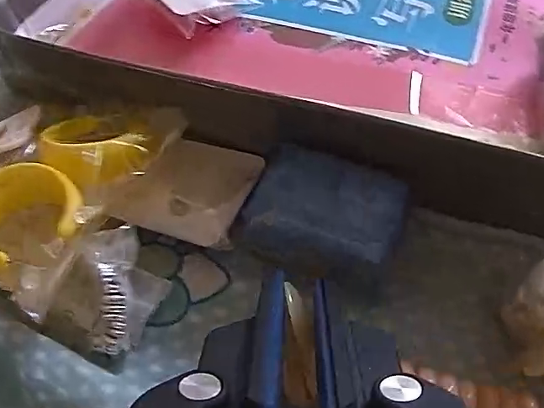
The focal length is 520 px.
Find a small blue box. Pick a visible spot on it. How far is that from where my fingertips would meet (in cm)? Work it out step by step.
Where the fingertips would meet: at (301, 302), depth ≈ 12.9 cm
Small blue box: at (318, 214), depth ≈ 14.0 cm
Ahead = object depth − fingertip depth = 14.0 − 12.9 = 1.1 cm
Right of the fingertips ≈ 0.5 cm
Down from the fingertips ≈ -2.2 cm
Distance = √(ahead² + right² + down²) = √(1.1² + 0.5² + (-2.2)²) = 2.5 cm
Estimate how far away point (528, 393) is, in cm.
11.8
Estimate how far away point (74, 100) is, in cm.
19.6
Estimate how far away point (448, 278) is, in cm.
14.4
